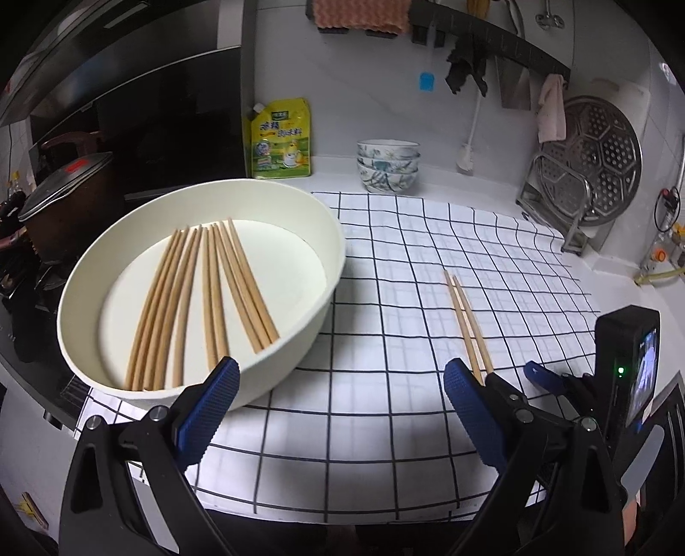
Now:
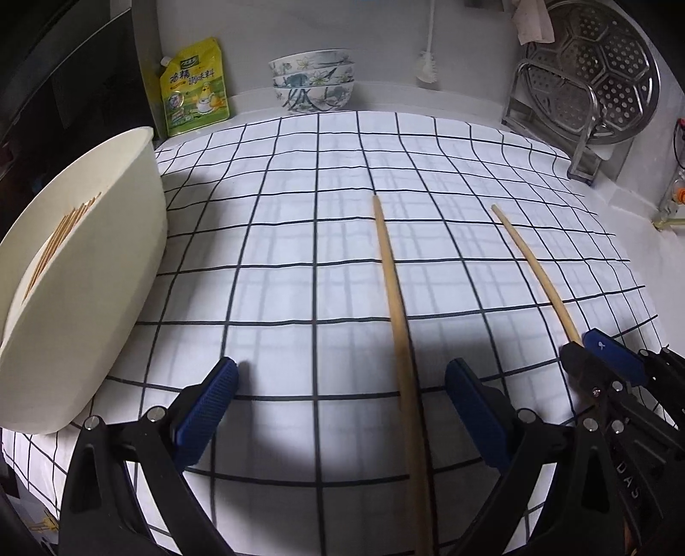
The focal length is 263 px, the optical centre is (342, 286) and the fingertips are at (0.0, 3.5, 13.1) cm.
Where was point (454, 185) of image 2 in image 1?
[486, 264]
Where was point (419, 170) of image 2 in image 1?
[465, 252]
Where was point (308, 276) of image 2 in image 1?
[420, 314]
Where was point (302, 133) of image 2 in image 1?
[385, 211]
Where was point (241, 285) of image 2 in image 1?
[385, 316]
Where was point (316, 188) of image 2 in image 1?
[409, 260]
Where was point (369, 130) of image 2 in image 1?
[430, 215]
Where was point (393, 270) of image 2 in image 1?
[461, 315]
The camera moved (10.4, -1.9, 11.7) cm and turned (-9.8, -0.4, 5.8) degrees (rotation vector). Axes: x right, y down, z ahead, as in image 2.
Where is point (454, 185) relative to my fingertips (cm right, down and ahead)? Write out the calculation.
Match in image 1: (486, 264)
Lens distortion: too large to triangulate
Depth ≈ 21.3 cm
Right of the camera ≈ 10.3 cm
Down from the camera ≈ -9.3 cm
Offset = (right, down, depth) − fingertips = (10.3, -9.3, 21.3) − (0.0, 3.5, 13.1) = (10.3, -12.8, 8.2) cm
Between the fingers? no
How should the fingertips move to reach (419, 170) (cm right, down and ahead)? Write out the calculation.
Match in image 1: (465, 252)
Lens distortion: too large to triangulate
Depth ≈ 22.7 cm
Right of the camera ≈ 7.4 cm
Down from the camera ≈ -11.1 cm
Offset = (right, down, depth) − fingertips = (7.4, -11.1, 22.7) − (0.0, 3.5, 13.1) = (7.4, -14.6, 9.6) cm
Between the fingers? no
